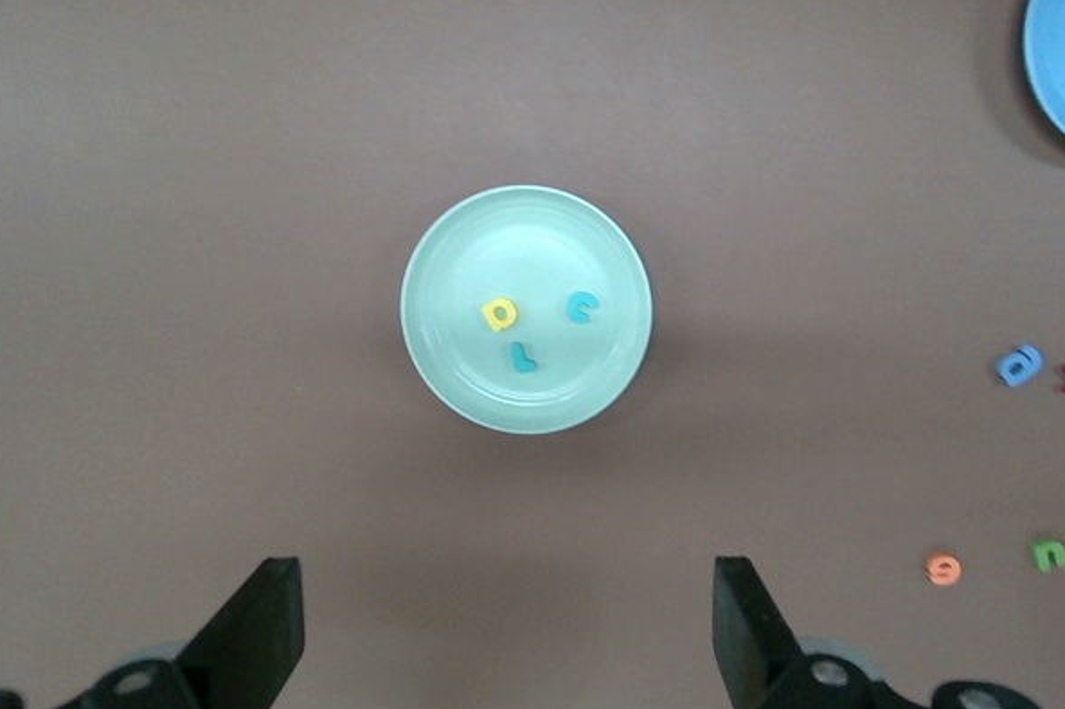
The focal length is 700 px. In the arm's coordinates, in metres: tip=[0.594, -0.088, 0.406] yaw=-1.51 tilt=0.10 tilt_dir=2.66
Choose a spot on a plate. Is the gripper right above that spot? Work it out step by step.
Plate: at (526, 299)
Spot straight below the gripper: (568, 296)
Offset right in the picture ≈ -0.035 m
Offset up in the picture ≈ -0.002 m
Picture right, in the arm's axes = (cos(yaw), sin(yaw)) = (cos(-1.51), sin(-1.51)) = (0.061, -0.998)
Picture up, in the arm's axes = (-sin(yaw), cos(yaw)) = (0.998, 0.061)
Move = offset right × picture right + offset up × picture up = -0.035 × (0.061, -0.998) + (-0.002) × (0.998, 0.061) = (-0.004, 0.035) m
Goal = tip + move = (0.594, -0.088) + (-0.004, 0.035) = (0.590, -0.053) m
Length of the move = √((-0.004)² + 0.035²) = 0.035 m
Lined up (within 0.02 m)? 0.035 ≥ 0.02, so no
